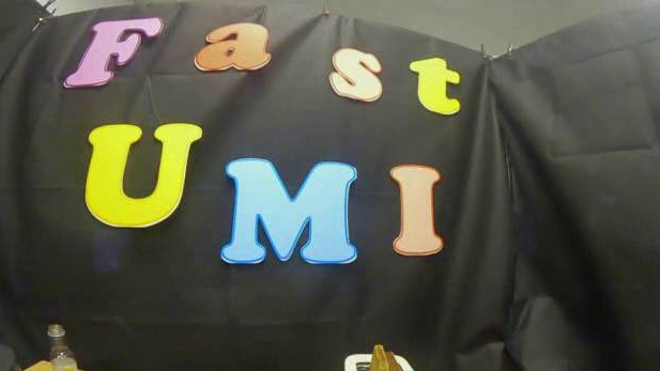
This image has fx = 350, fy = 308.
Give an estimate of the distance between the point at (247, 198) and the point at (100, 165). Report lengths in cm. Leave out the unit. 45.3
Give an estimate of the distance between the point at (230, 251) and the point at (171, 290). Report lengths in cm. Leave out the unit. 20.0
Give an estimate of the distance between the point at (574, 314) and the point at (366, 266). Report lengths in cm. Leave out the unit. 63.3
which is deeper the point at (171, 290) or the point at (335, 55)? point at (335, 55)
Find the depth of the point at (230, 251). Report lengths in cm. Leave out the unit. 86.4
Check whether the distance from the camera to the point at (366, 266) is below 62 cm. nope
